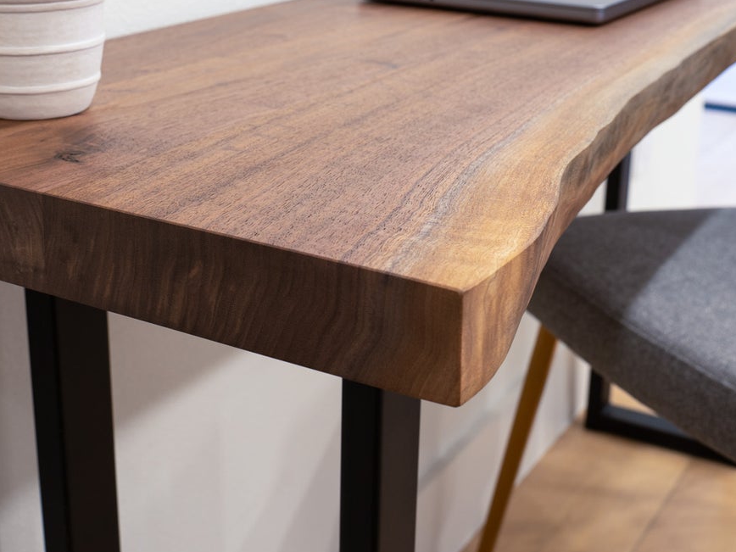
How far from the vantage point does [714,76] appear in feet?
3.07

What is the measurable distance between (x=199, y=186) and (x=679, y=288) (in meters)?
0.68

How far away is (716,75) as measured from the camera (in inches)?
36.9

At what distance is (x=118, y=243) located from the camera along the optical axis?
0.49m

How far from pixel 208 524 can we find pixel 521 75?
1.82 feet

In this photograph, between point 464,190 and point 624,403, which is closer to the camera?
point 464,190

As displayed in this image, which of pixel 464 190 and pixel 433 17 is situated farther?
pixel 433 17

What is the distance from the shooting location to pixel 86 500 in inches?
28.5

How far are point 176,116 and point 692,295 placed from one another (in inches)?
23.9

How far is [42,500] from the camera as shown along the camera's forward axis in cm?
72

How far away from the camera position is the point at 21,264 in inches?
20.8

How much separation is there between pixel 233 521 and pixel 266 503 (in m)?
0.06

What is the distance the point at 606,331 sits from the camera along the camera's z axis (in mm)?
1062

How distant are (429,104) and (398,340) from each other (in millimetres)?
276

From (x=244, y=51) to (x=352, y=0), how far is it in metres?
0.26

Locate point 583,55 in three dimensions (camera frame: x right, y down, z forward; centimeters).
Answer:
(16, -16, 82)

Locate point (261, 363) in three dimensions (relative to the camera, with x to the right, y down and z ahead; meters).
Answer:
(-0.11, 0.09, 1.12)

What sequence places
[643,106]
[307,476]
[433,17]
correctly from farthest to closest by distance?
[307,476] → [433,17] → [643,106]

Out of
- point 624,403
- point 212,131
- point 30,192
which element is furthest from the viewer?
point 624,403

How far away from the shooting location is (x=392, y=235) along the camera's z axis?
47cm

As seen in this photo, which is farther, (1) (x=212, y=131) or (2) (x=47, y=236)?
(1) (x=212, y=131)

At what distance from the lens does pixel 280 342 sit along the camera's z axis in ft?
1.52

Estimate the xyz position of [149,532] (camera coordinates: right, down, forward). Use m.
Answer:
(-0.19, 0.22, 1.00)
